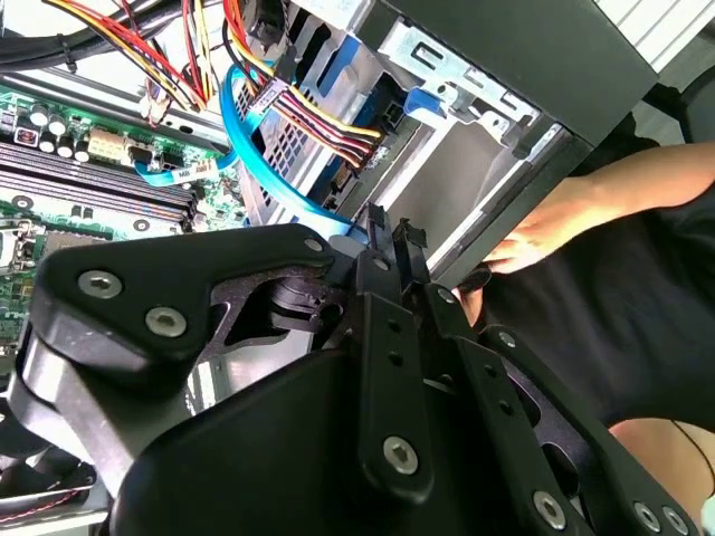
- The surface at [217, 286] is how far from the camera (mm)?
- about 85 millimetres
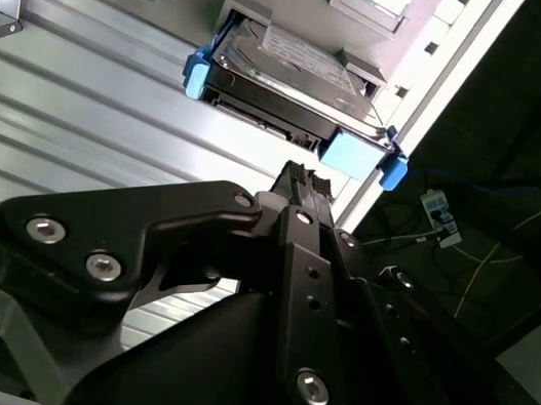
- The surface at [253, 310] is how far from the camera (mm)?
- about 84 millimetres
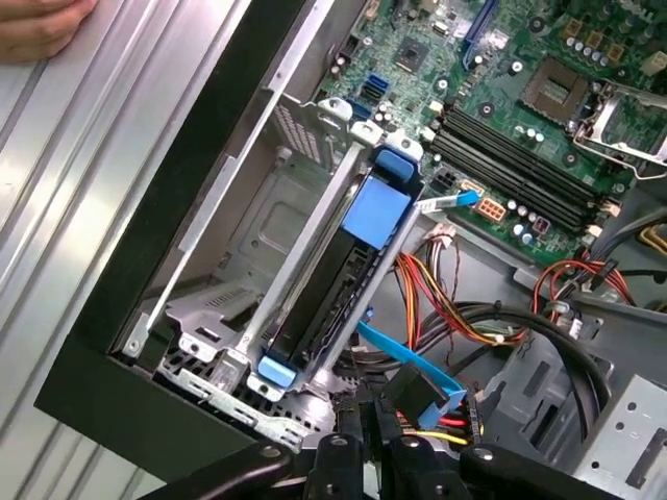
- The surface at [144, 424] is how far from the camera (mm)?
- about 172 millimetres
